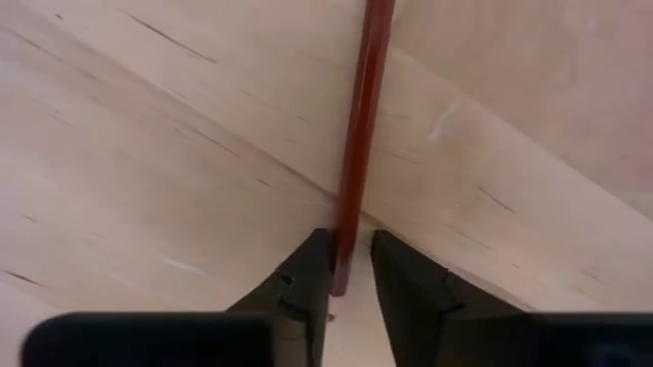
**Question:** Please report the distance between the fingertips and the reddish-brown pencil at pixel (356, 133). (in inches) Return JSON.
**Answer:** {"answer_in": 1.7}

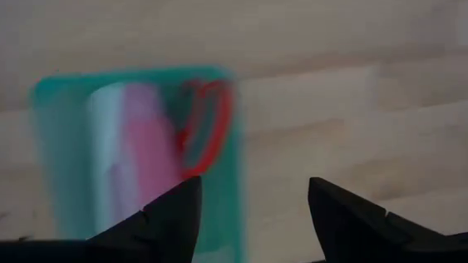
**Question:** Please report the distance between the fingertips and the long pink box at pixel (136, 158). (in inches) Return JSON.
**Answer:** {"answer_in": 4.5}

